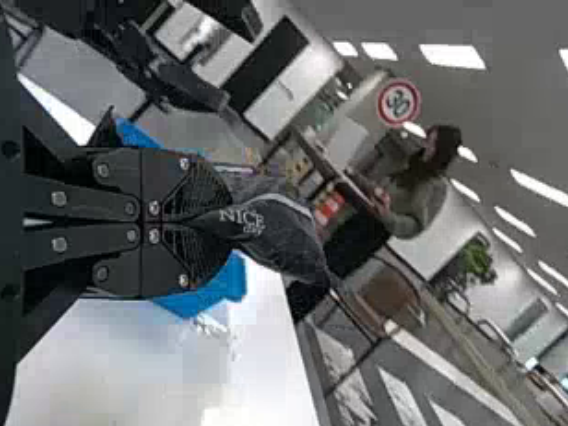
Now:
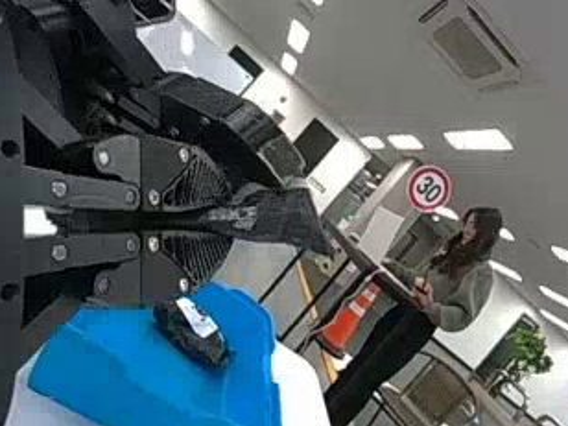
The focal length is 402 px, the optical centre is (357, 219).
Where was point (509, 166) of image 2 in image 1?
[480, 85]
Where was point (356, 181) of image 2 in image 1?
[326, 89]
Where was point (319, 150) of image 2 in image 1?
[288, 52]
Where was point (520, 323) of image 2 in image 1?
[474, 240]
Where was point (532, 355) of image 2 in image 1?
[479, 268]
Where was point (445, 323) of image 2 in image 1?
[398, 231]
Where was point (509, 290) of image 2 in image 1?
[468, 209]
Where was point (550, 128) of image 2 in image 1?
[523, 49]
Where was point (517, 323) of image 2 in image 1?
[471, 240]
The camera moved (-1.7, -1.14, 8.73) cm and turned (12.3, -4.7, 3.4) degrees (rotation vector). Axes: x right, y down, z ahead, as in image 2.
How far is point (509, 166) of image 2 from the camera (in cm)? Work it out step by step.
Same point in image 1: (480, 85)
Lens distortion: small
Without the rotation = (480, 85) rotated by (-12.3, 4.7, -3.4) degrees = (505, 166)
Parallax in x = 505 - 509 = -4 px, too small to triangulate
Estimated depth ≈ 418.4 cm
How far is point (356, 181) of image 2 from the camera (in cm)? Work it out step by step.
Same point in image 1: (326, 89)
Lens distortion: small
Without the rotation = (326, 89) rotated by (-12.3, 4.7, -3.4) degrees = (355, 181)
Parallax in x = 355 - 356 = -1 px, too small to triangulate
Estimated depth ≈ 691.7 cm
